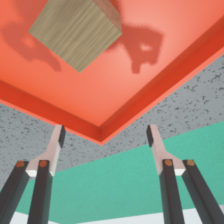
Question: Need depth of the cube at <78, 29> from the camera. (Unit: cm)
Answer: about 10.0 centimetres

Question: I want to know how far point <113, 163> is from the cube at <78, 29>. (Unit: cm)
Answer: about 230.5 centimetres

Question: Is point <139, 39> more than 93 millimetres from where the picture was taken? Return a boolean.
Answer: true

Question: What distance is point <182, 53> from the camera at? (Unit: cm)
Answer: about 15.3 centimetres

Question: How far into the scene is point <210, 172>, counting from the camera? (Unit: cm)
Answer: about 245.1 centimetres

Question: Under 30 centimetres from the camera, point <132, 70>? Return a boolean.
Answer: true

